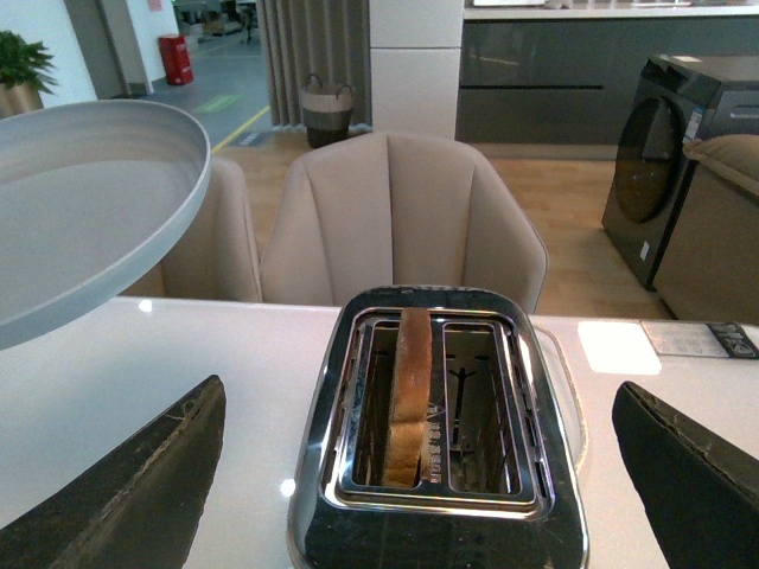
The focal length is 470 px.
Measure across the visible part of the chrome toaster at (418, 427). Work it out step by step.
Actual size ~ 15.4 cm
Edges: (306, 427), (563, 427)
Size in pixels = 563 - 306 = 257 px
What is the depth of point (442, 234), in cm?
88.5
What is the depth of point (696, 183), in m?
1.750
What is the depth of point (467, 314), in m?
0.373
